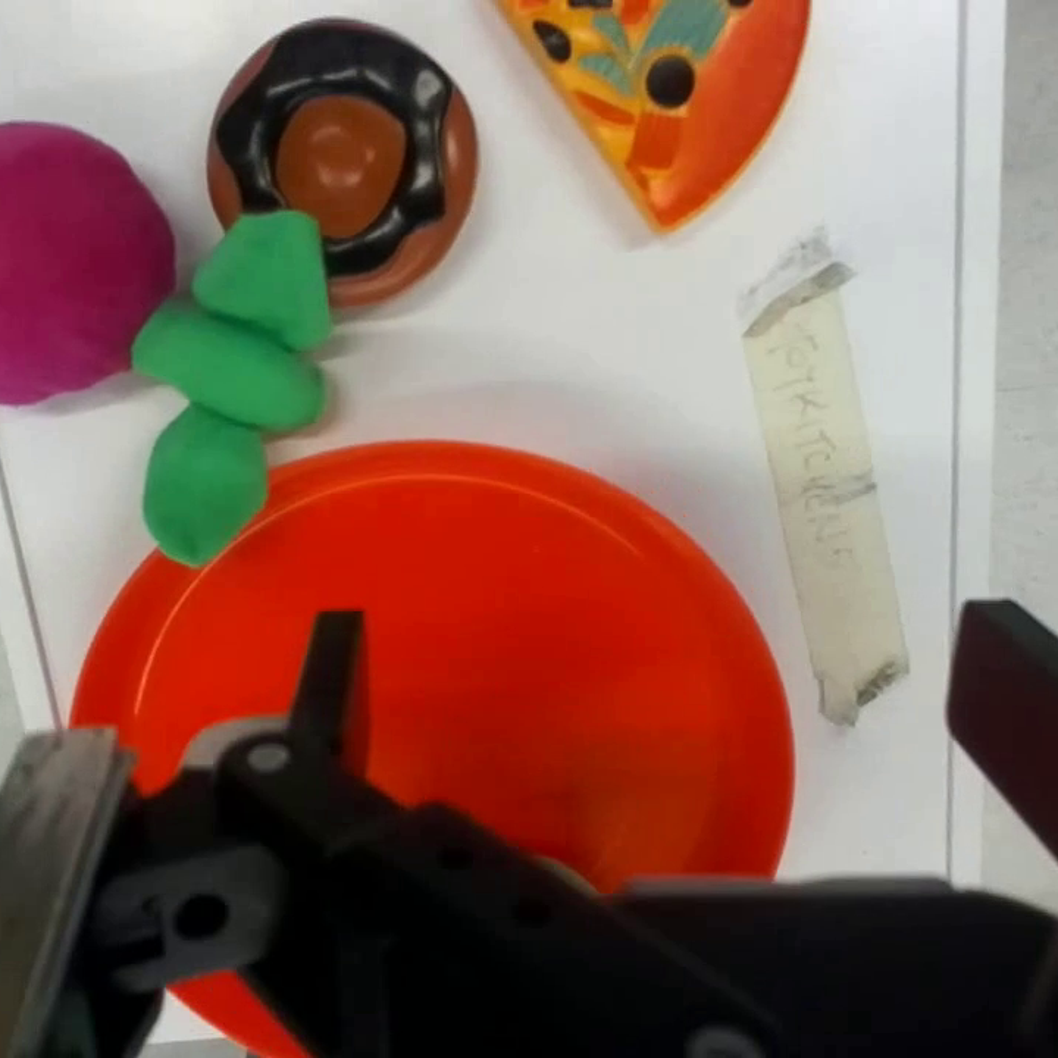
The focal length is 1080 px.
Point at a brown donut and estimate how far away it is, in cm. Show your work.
Pixel: (344, 134)
Opposite edges: (236, 77), (458, 234)
Apparent span = √((458 - 236)² + (234 - 77)²) = 272 px
Physical span ≈ 5.7 cm
Depth = focal length × physical span / apparent span = 1080 × 5.7 / 272 = 22.6 cm
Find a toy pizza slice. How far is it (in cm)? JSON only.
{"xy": [670, 71], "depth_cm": 23.4}
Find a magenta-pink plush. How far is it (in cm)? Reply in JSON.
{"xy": [5, 225], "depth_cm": 21.7}
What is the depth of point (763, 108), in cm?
23.7
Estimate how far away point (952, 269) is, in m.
0.258
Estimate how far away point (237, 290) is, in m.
0.235
